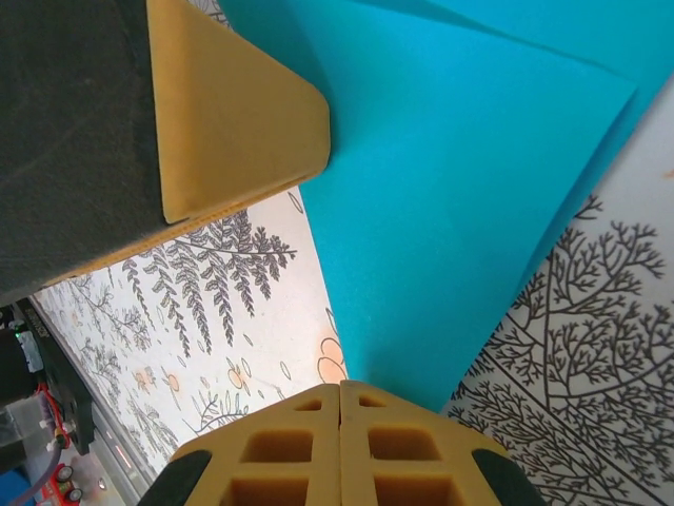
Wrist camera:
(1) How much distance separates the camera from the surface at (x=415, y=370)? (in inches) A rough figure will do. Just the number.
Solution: 4
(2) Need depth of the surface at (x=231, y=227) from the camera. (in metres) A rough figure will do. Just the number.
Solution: 0.13
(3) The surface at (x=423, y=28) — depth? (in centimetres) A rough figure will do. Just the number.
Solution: 7
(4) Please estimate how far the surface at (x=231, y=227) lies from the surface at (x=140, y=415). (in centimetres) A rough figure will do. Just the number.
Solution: 17
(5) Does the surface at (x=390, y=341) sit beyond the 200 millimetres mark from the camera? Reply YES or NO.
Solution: NO
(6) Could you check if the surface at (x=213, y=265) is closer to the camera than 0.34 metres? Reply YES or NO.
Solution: YES
